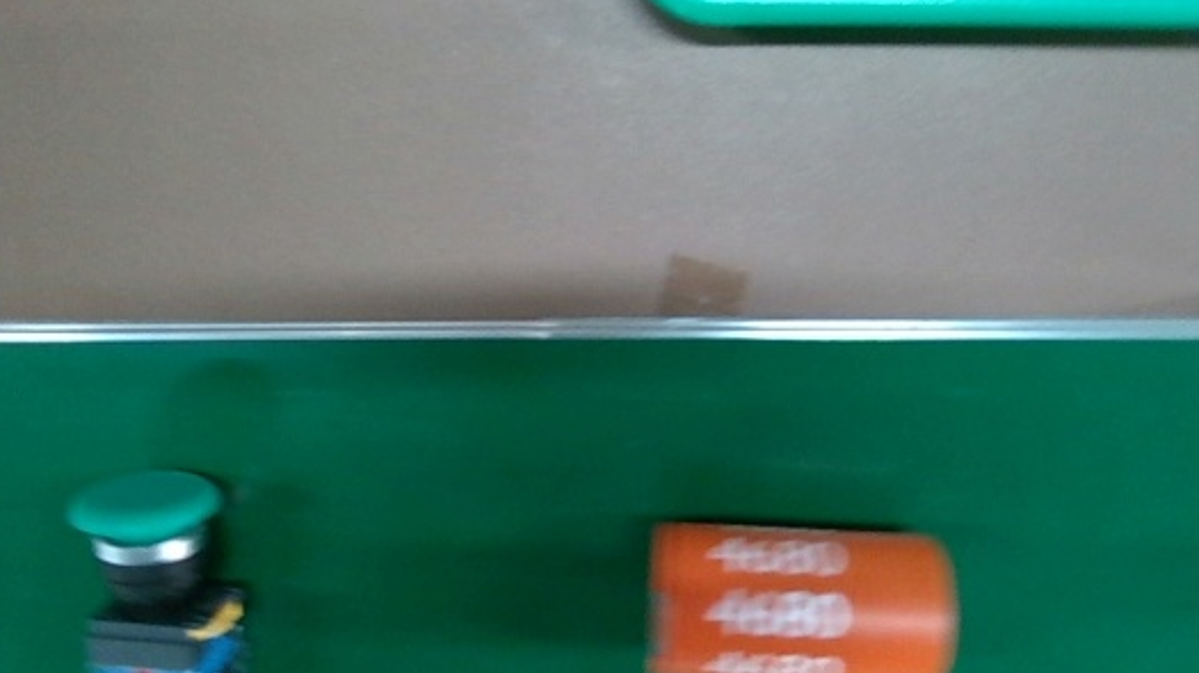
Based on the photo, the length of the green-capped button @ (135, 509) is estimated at 4.2 centimetres.
